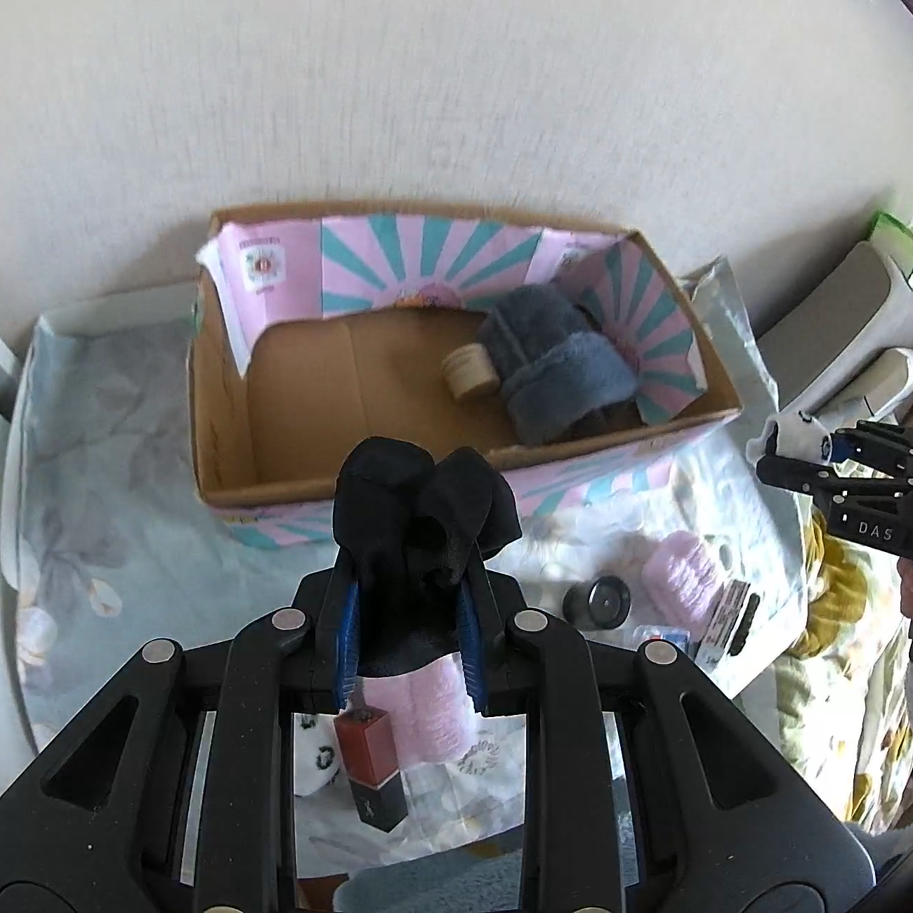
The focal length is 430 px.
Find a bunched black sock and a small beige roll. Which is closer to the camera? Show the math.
Bunched black sock: pixel (416, 512), depth ≈ 10.6 cm
Small beige roll: pixel (470, 371), depth ≈ 28.1 cm
Comparison: 10.6 < 28.1
Answer: bunched black sock
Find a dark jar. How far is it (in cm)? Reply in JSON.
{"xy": [595, 600], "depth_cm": 24.7}
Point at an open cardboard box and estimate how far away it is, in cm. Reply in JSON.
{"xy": [241, 449], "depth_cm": 23.1}
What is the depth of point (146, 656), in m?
0.065
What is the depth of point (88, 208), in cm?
17.1
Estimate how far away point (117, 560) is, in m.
0.225
